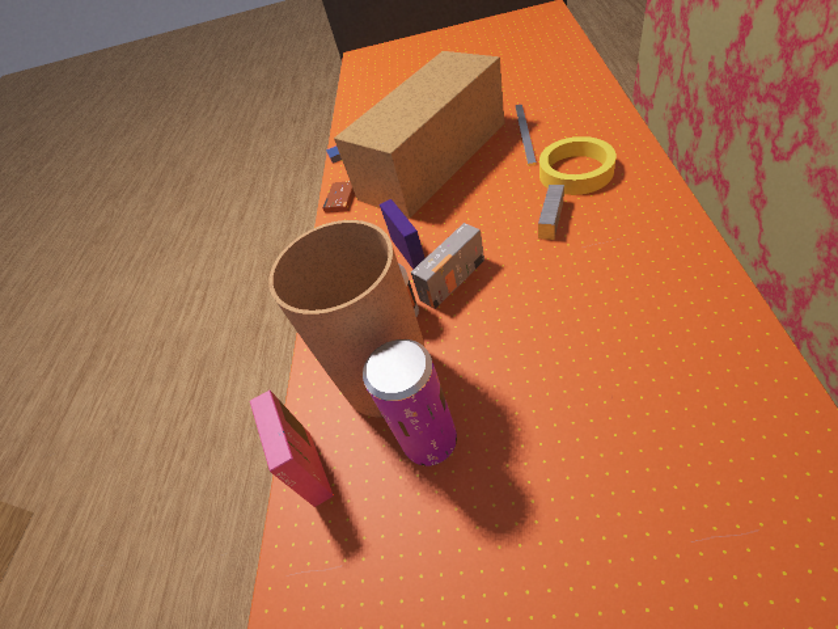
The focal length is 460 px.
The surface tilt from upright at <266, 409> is 89°.
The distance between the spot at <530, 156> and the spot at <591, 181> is 117 mm.
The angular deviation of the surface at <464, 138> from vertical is 0°.
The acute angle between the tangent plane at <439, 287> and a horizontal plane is 90°.
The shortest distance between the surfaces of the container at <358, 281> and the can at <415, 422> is 13 mm.
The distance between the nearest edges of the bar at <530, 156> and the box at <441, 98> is 22 mm.
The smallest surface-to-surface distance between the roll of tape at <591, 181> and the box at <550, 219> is 13 mm.
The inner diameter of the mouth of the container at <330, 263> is 96 mm.
